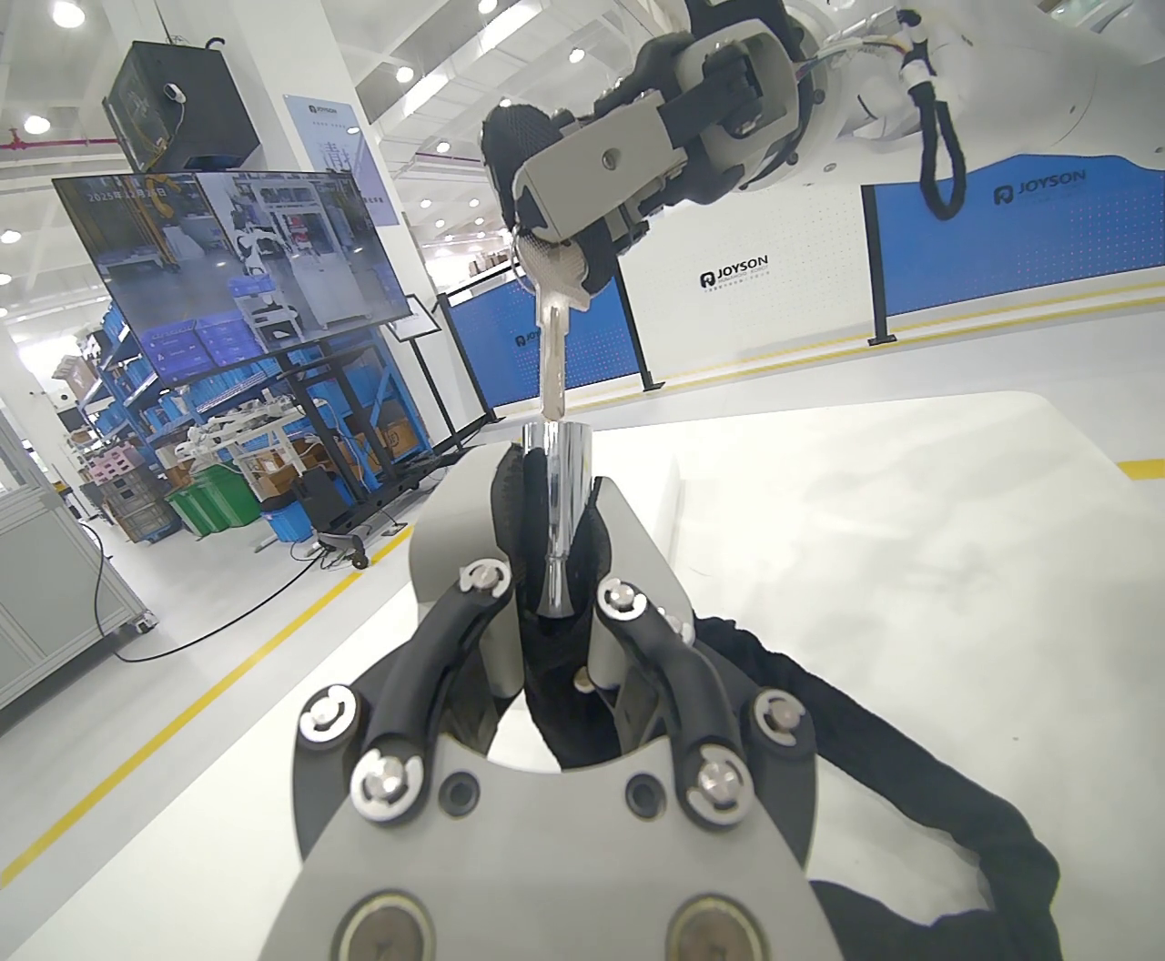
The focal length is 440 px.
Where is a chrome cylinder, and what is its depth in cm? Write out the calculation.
Location: (564, 441)
Edges: (556, 420), (560, 617)
Size in the image = sqrt((560 - 556)^2 + (617 - 420)^2) = 197 px
True size ≈ 5.4 cm
Depth = focal length * true size / size in the image = 440 * 5.4 / 197 = 12.1 cm
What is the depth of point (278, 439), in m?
2.353
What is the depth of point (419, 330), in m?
2.951
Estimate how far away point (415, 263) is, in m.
3.419
